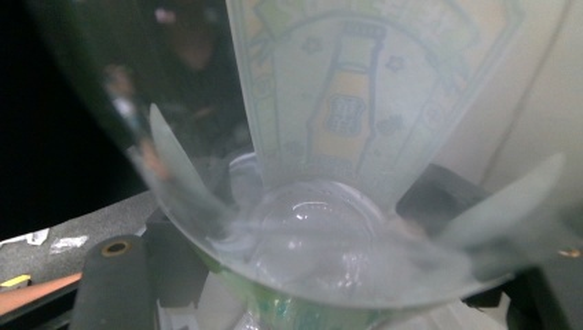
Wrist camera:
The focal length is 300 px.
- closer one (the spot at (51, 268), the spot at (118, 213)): The spot at (51, 268)
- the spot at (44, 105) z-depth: 1.09 m
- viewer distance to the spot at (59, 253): 1.35 m
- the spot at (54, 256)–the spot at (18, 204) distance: 0.27 m
